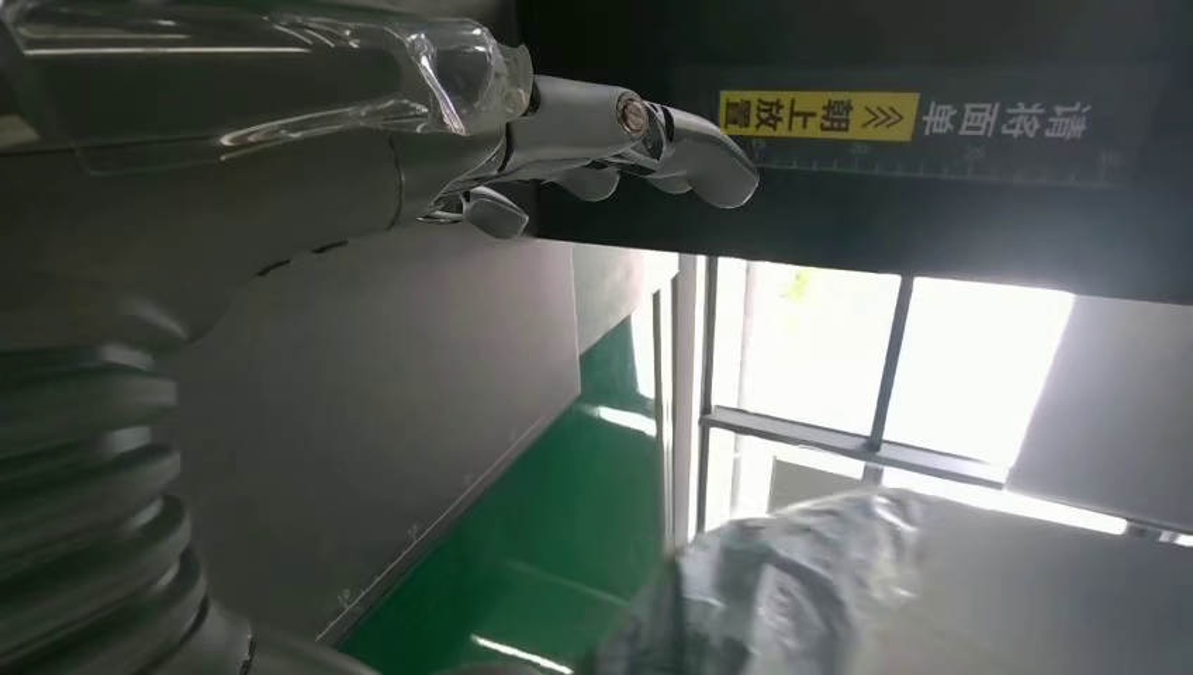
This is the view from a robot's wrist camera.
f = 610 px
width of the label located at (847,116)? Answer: 2.3cm
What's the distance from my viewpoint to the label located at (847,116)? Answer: 30.4cm
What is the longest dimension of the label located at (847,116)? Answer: 9.8cm
